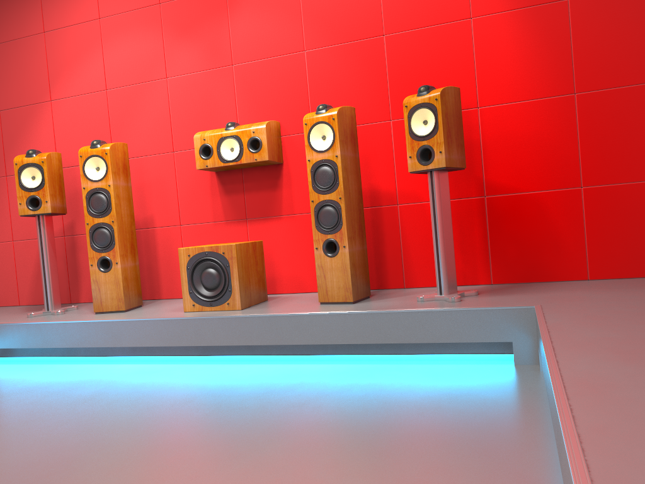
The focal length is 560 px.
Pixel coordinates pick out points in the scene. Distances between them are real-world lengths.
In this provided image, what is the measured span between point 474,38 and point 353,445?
2.40 meters

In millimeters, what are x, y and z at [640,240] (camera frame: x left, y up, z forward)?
(-1659, 8, 2916)

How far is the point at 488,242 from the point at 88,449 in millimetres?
2269

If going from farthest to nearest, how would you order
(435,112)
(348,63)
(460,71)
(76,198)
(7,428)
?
1. (76,198)
2. (348,63)
3. (460,71)
4. (435,112)
5. (7,428)

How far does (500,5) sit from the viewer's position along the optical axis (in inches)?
121

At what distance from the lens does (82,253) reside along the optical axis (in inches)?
161

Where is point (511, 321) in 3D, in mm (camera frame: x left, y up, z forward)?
(-808, -338, 2392)

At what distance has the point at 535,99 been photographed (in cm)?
304

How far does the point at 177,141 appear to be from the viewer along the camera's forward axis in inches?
149

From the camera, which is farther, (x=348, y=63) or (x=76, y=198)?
(x=76, y=198)

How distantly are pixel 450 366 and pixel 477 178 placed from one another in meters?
1.19

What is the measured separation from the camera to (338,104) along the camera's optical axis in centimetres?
340

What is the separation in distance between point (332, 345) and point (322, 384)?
1.74 ft

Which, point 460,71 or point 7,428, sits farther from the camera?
point 460,71

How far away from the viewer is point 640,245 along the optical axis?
2.92 metres

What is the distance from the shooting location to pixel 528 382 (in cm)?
214

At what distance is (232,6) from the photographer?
141 inches

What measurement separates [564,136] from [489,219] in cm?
59

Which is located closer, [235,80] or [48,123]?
[235,80]

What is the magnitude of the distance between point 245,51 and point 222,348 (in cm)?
187

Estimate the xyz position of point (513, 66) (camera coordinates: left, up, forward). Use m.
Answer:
(-1.05, 0.96, 3.07)

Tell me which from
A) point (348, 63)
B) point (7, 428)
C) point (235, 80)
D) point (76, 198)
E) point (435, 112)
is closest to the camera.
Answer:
point (7, 428)

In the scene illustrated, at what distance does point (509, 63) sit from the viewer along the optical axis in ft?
10.1
